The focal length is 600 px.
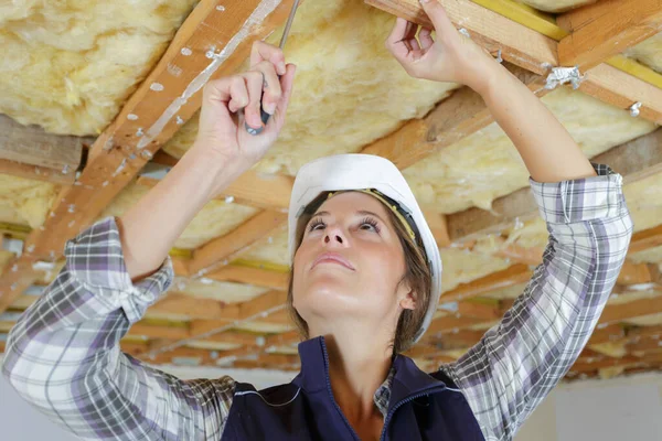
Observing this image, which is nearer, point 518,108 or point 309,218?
point 518,108

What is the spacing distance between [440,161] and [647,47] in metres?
0.83

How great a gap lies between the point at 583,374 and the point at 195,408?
6537 mm

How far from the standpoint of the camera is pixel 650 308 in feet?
13.2

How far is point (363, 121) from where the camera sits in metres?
1.97

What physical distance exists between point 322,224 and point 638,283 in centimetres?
276

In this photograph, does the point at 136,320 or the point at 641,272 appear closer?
the point at 136,320

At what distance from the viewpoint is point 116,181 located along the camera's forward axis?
2125mm

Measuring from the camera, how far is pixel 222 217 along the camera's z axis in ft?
9.13

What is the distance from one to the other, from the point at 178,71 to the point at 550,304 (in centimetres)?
104

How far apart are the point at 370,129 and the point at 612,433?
18.2 ft

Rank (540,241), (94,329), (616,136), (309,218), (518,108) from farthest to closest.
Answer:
(540,241) → (616,136) → (309,218) → (518,108) → (94,329)

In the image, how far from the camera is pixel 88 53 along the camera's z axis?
1599 mm

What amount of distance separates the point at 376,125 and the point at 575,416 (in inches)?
229

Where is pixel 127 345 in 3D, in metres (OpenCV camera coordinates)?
(-1.90, 1.17, 5.57)

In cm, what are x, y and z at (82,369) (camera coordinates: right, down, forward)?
(-33, 20, 79)

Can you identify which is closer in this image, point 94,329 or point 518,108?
point 94,329

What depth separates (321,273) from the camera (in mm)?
1123

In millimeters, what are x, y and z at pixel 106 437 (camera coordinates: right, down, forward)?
(-329, 318, 874)

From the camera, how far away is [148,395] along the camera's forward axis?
2.97 feet

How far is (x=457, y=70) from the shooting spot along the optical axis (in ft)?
3.80

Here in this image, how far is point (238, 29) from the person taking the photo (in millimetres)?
1335

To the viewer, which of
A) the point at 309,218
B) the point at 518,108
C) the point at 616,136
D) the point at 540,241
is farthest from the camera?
the point at 540,241
